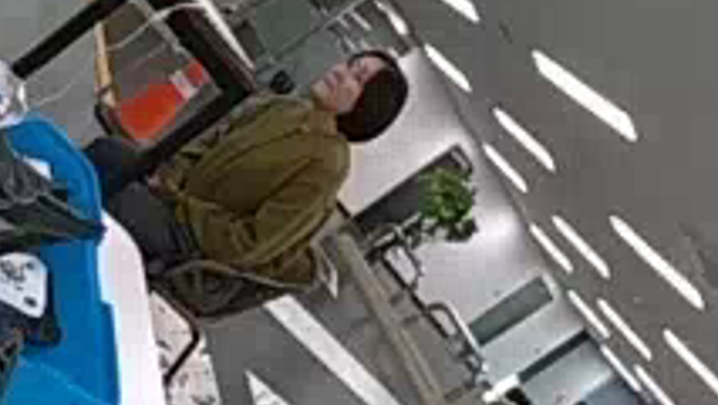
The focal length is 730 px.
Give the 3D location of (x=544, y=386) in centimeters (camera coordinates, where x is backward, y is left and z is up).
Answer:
(-879.5, -206.6, -206.4)

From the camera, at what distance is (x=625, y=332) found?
8.814 m

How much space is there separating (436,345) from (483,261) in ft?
3.906

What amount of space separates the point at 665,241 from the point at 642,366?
9.561ft

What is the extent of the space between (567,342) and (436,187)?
2.514 m

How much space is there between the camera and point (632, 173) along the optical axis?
6.020 m

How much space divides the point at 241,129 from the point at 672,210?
4662mm

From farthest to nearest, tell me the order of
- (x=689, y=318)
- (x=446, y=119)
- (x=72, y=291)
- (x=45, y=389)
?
(x=446, y=119) → (x=689, y=318) → (x=72, y=291) → (x=45, y=389)

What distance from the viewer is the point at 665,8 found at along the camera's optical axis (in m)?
4.014

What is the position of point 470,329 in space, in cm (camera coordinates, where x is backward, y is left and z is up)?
(-882.9, -125.2, -144.3)

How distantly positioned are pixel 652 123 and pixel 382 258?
3.796 meters

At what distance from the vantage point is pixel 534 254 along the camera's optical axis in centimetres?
905.1

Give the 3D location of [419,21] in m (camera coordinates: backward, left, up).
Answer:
(-8.641, -0.700, 2.146)

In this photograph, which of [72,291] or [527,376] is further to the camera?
[527,376]

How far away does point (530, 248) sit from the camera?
29.642 feet

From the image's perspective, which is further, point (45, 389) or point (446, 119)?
point (446, 119)

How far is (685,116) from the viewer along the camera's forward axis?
4609mm

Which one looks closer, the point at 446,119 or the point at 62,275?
the point at 62,275

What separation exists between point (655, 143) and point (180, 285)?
4.269 metres

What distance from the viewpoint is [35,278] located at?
1.812 feet

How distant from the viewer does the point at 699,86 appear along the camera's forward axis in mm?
4249

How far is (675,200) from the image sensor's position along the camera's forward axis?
18.539ft

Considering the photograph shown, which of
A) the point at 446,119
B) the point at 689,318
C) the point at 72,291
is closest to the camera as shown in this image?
the point at 72,291
